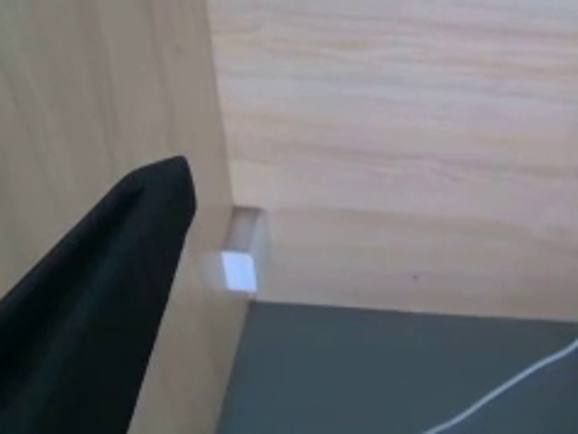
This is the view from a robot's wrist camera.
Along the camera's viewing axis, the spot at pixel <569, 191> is 1048mm out.
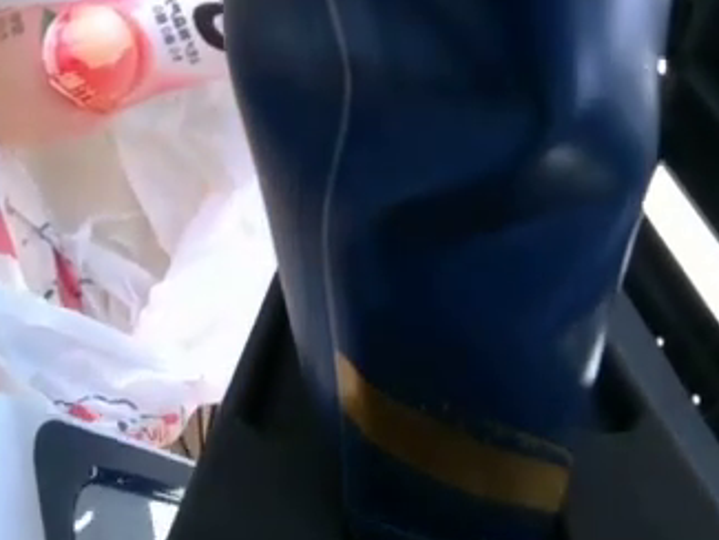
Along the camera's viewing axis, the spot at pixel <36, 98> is 355mm out.
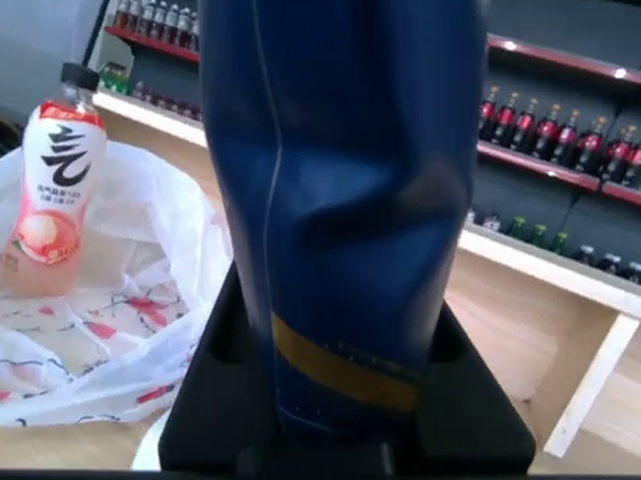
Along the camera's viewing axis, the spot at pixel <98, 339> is 384mm out.
